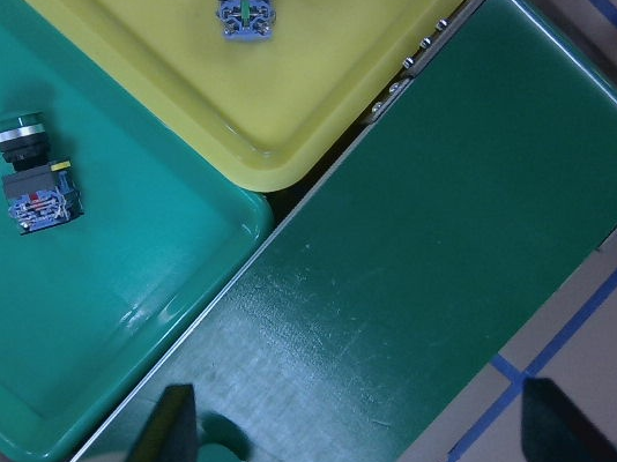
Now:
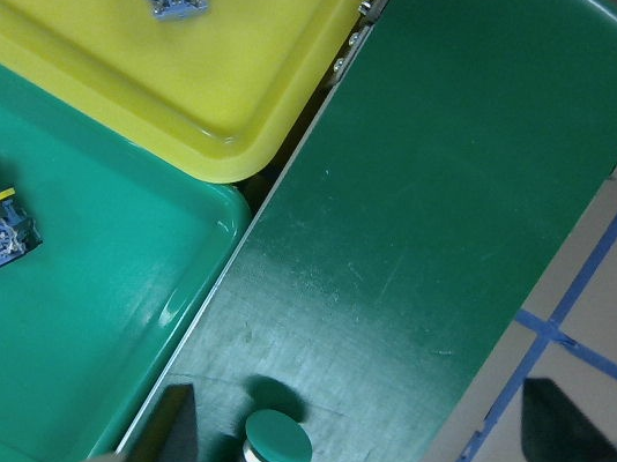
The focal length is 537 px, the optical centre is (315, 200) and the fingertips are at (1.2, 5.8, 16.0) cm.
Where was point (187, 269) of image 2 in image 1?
[204, 265]
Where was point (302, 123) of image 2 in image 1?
[333, 151]
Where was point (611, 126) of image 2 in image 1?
[605, 204]
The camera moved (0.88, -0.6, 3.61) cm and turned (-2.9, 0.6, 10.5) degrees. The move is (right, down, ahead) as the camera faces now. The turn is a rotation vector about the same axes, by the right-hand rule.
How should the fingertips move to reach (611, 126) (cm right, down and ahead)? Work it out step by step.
In image 1: (605, 204)
Lens distortion: small
With the camera's turn undone = (605, 204) rotated by (2.9, -0.6, -10.5) degrees = (592, 125)
Shift in x = 592 - 611 = -19 px
Pixels from centre = 592 - 315 = 277 px
Depth = (focal length * move right - pixels from centre * move ahead) / shift = (537 * 0.88 - 277 * 3.61) / (-19) = (472.56 - 999.97) / (-19) = -527.41 / (-19) = 27.8 cm
Right of the camera = (x - centre x) * depth / focal length = (611 - 315) * 27.8 / 537 = 15.3 cm
Down from the camera = (y - centre y) * depth / focal length = (126 - 200) * 27.8 / 537 = -3.8 cm
From the fingertips = (right, down, depth) - fingertips = (15.3, -3.8, 27.8) - (1.2, 5.8, 16.0) = (14.1, -9.6, 11.8) cm
If I closed now, would that point be between the fingertips? no
